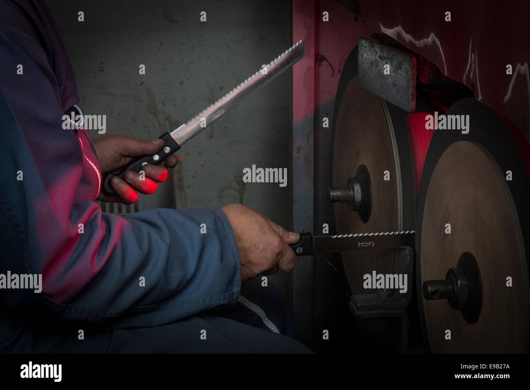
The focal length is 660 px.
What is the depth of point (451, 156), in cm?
80.9
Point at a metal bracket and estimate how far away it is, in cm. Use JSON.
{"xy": [389, 298], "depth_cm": 95.8}
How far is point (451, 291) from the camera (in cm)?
79.1
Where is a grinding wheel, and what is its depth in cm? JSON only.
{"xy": [379, 154], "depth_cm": 102.0}
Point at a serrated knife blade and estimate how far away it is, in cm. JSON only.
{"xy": [212, 112], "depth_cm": 97.5}
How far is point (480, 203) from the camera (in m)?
0.751
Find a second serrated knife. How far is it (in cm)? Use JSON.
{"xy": [352, 242], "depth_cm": 91.6}
